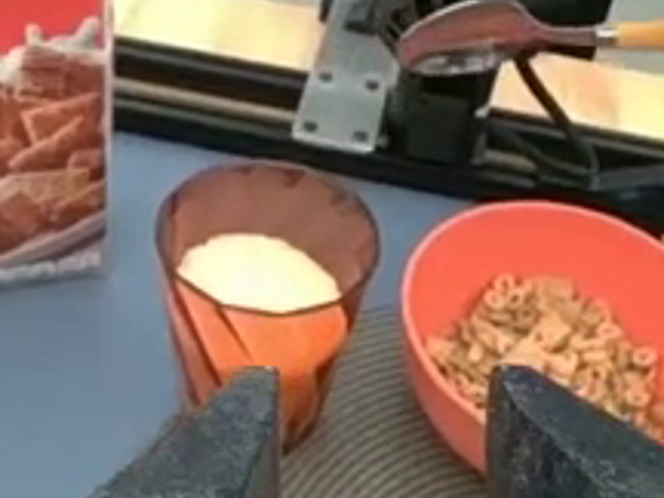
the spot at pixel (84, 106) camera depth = 0.437 m.
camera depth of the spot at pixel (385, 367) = 0.492 m.
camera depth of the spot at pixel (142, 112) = 0.598 m.
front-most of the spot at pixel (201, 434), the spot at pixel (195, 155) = The spot at pixel (201, 434).
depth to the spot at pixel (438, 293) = 0.474 m.
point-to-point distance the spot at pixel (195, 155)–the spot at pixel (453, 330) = 0.206 m.
